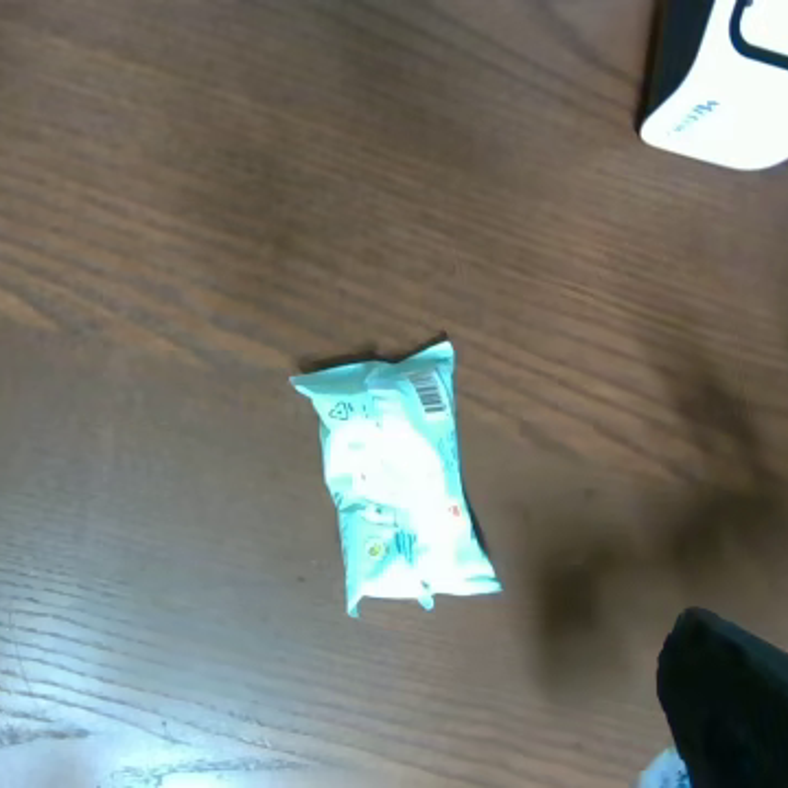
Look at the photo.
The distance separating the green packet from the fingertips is 241 millimeters.
